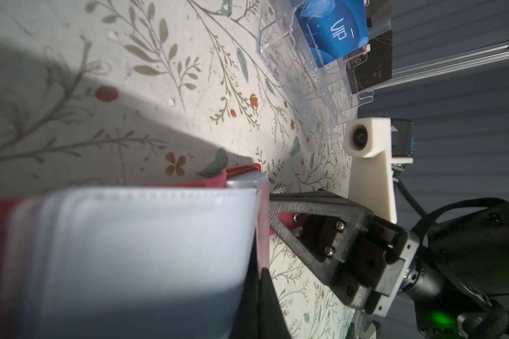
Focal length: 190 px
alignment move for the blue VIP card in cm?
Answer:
right by 7 / up by 12
